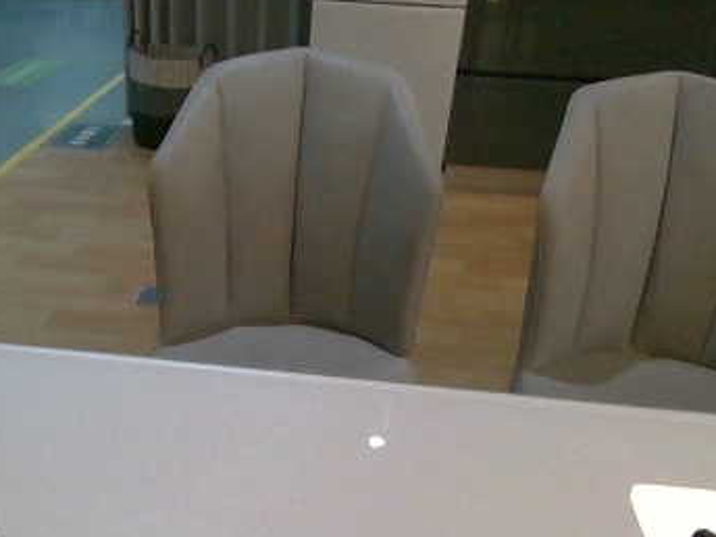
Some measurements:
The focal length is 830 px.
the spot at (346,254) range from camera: 149 cm
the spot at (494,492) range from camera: 68 cm
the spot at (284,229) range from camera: 150 cm
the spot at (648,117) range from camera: 142 cm
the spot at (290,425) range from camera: 73 cm
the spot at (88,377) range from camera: 78 cm
